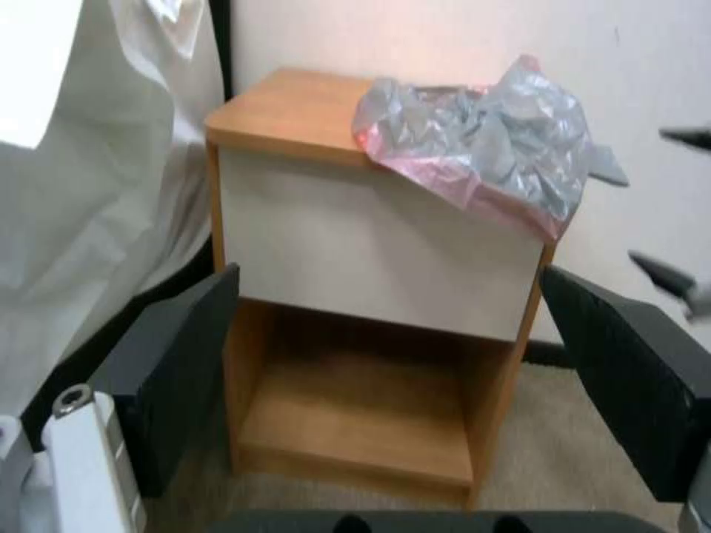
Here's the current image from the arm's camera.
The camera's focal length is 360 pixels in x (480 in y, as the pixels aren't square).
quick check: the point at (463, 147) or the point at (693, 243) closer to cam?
The point at (463, 147)
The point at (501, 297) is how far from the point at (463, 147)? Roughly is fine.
0.16 metres
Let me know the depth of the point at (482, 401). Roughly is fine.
0.54 metres
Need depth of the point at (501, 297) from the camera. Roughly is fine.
0.42 metres
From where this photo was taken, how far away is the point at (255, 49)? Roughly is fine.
0.65 metres
